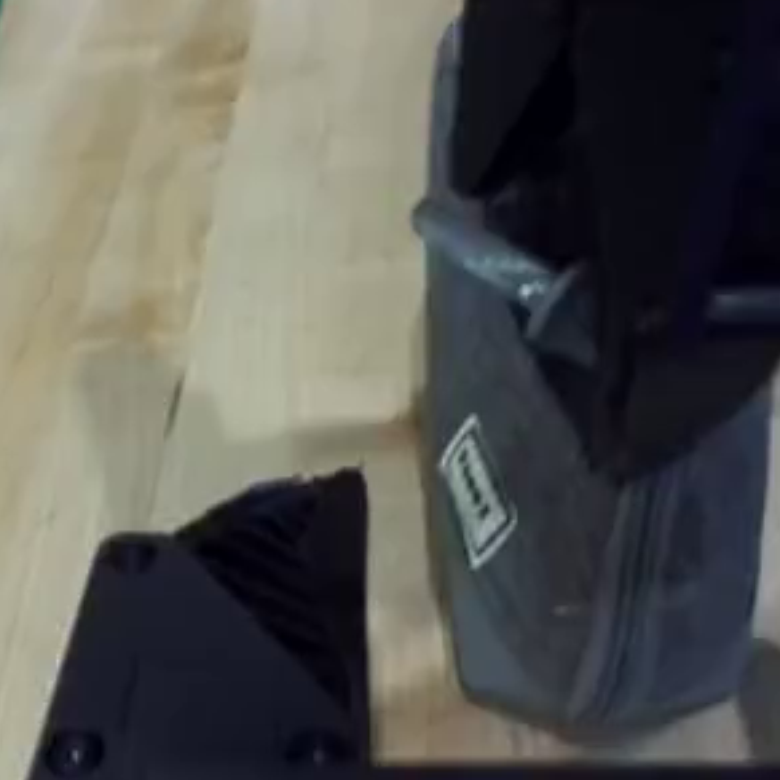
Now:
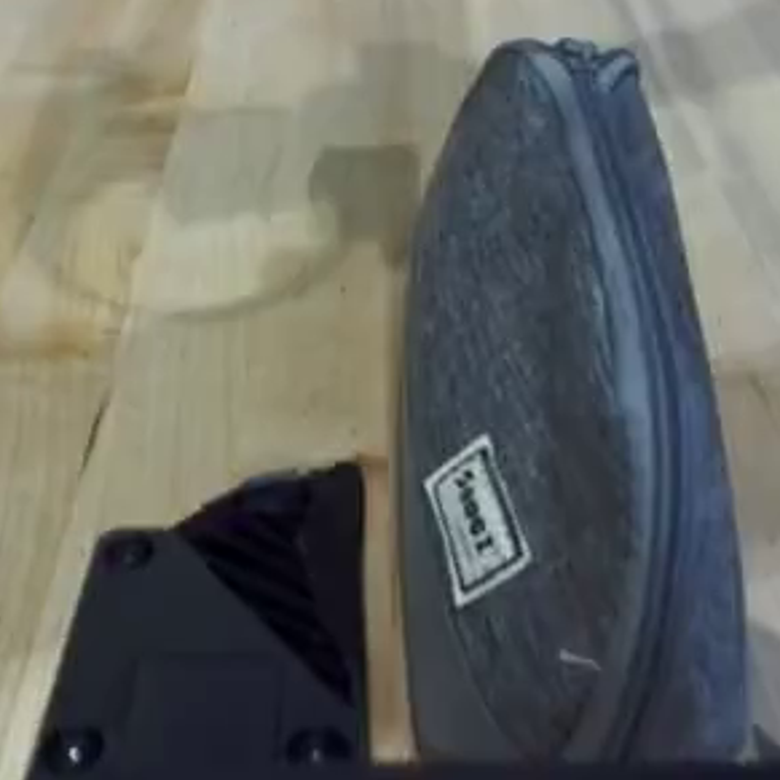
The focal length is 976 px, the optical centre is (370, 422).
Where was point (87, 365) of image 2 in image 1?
[167, 338]
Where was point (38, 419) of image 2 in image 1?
[128, 390]
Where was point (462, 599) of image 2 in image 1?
[476, 561]
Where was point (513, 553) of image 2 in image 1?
[505, 518]
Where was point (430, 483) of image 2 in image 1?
[447, 453]
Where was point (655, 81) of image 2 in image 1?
hidden
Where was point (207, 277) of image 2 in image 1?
[268, 248]
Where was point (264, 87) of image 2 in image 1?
[317, 45]
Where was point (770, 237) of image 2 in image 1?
out of view
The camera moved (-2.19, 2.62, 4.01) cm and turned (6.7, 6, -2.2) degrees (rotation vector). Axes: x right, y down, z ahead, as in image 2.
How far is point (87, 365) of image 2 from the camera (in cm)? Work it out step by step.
In image 1: (167, 338)
Lens distortion: small
Corrected for the turn = (167, 338) rotated by (-6.7, -6, 2.2) degrees = (60, 442)
Shift in y = 442 - 365 = 77 px
Pixels from centre = 442 - 422 = 20 px
Depth = (focal length * move down - pixels from centre * move ahead) / shift = (976 * 2.62 - 20 * 4.01) / 77 = (2557.12 - 80.2) / 77 = 2476.92 / 77 = 32.2 cm
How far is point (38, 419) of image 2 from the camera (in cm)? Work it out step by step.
In image 1: (128, 390)
Lens distortion: small
Corrected for the turn = (128, 390) rotated by (-6.7, -6, 2.2) degrees = (15, 494)
Shift in y = 494 - 419 = 75 px
Pixels from centre = 494 - 422 = 72 px
Depth = (focal length * move down - pixels from centre * move ahead) / shift = (976 * 2.62 - 72 * 4.01) / 75 = (2557.12 - 288.72) / 75 = 2268.4 / 75 = 30.2 cm
